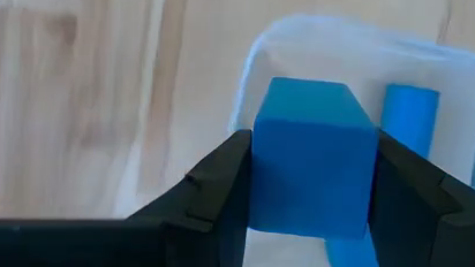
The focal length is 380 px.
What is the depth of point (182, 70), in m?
0.220
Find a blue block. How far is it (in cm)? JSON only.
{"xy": [316, 138], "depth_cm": 8.8}
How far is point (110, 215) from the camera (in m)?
0.221
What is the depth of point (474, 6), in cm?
25.3
